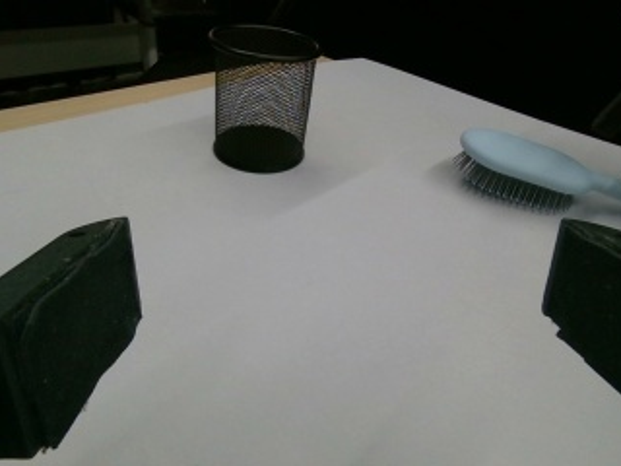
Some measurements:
Operator: The cup — real length?
Robot: 0.128 meters
Operator: Tell me the distance between the camera and the cup.
Robot: 0.302 meters
Operator: Looking at the cup, how wide is it?
Robot: 0.074 meters
